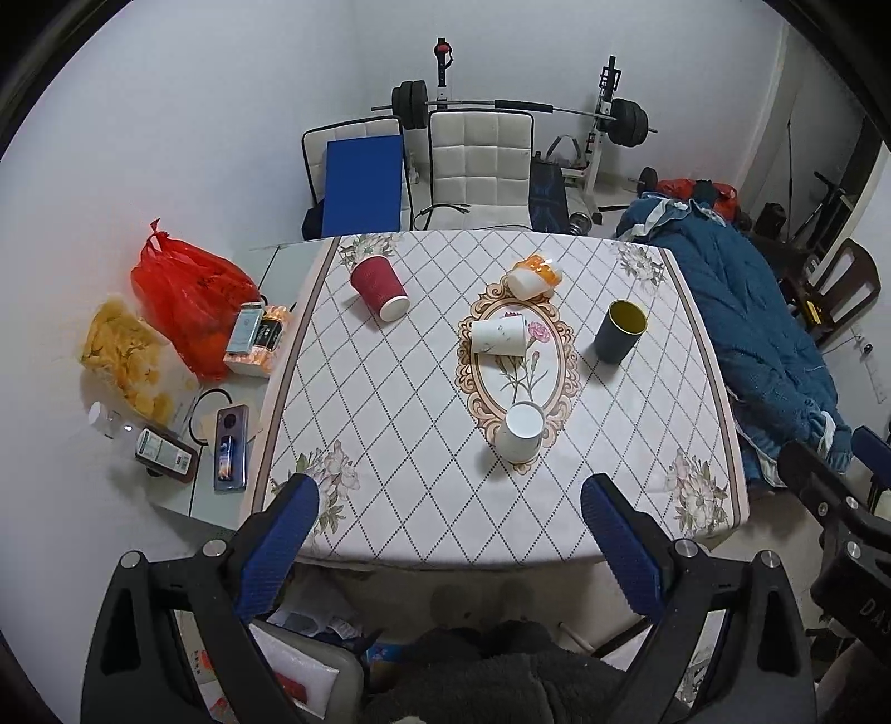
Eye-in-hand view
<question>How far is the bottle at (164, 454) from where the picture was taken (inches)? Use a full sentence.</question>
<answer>Along the camera's viewing axis, the bottle at (164, 454) is 16.7 in out.</answer>
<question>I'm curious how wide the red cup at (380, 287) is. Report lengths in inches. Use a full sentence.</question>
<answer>A grasp on the red cup at (380, 287) requires a jaw opening of about 3.1 in.</answer>
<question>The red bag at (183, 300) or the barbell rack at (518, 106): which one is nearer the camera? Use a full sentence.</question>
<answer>Between the barbell rack at (518, 106) and the red bag at (183, 300), the nearer to the camera turns out to be the red bag.</answer>
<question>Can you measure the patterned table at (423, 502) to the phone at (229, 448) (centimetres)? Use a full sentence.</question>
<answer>distance from the patterned table at (423, 502) to the phone at (229, 448) is roughly 35.9 cm</answer>
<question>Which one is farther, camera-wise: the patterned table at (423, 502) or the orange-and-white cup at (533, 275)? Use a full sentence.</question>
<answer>Of the patterned table at (423, 502) and the orange-and-white cup at (533, 275), the more distant from the viewpoint is the orange-and-white cup.</answer>
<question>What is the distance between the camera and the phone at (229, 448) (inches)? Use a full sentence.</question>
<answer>The z-distance from the camera to the phone at (229, 448) is 20.1 in.</answer>
